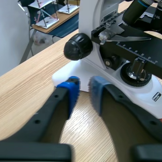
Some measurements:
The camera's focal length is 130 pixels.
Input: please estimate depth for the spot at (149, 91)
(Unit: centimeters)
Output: 28.9
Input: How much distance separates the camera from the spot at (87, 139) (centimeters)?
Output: 29.5
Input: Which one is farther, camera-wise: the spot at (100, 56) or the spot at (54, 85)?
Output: spot at (54, 85)
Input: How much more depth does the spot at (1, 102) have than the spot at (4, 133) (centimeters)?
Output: 5.2
